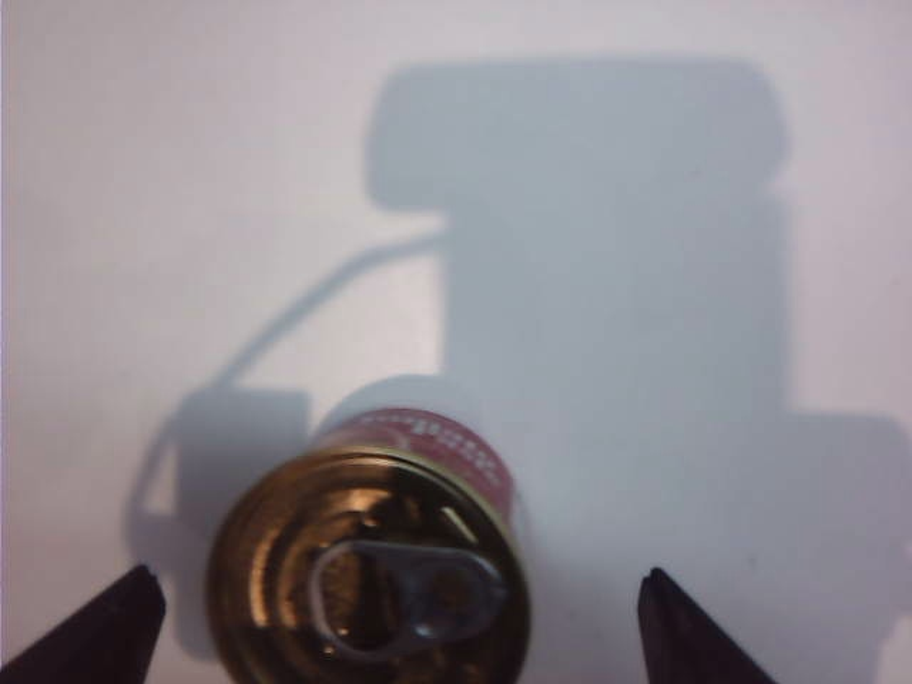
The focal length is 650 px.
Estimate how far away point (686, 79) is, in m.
0.13
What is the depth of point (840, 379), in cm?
13.7
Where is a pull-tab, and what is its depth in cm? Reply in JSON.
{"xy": [451, 592], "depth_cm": 11.0}
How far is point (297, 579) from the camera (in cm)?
11.4
